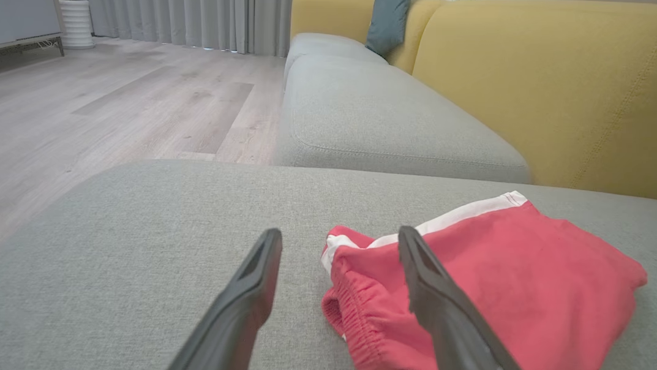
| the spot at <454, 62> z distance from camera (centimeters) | 114.1 |
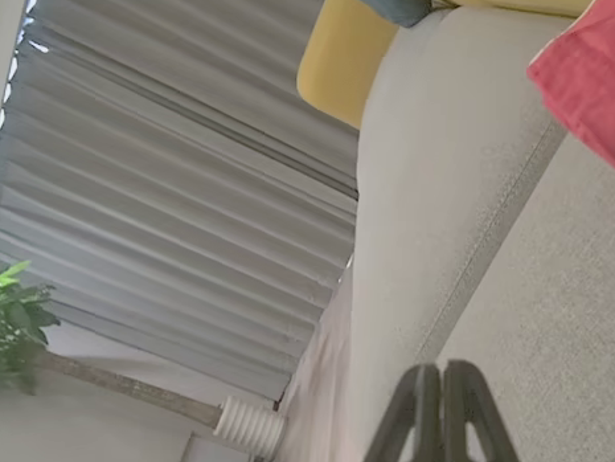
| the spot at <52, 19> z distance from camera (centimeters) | 391.7 |
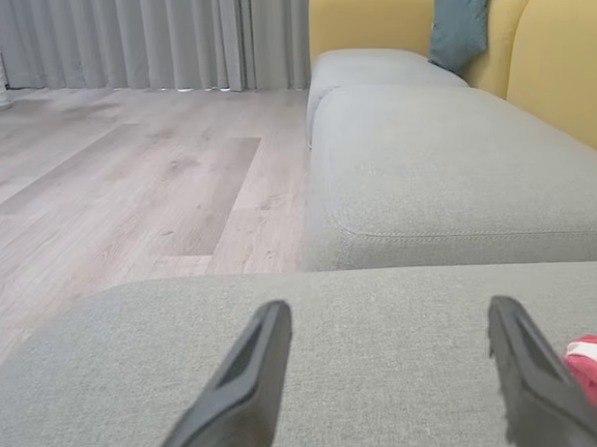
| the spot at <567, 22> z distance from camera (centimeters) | 117.4 |
